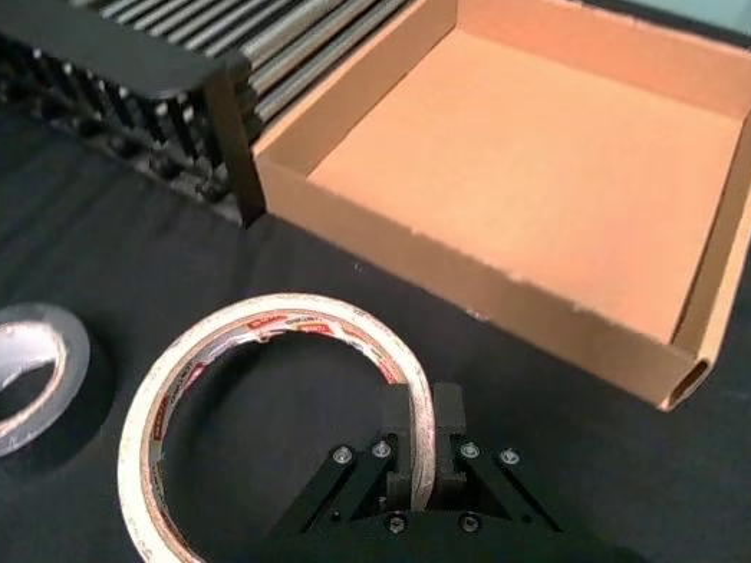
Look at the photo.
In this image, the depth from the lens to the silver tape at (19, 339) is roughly 0.215 m.
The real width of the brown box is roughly 0.202 m.
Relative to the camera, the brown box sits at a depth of 0.300 m.
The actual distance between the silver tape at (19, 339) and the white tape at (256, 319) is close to 0.101 m.
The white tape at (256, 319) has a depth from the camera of 0.193 m.
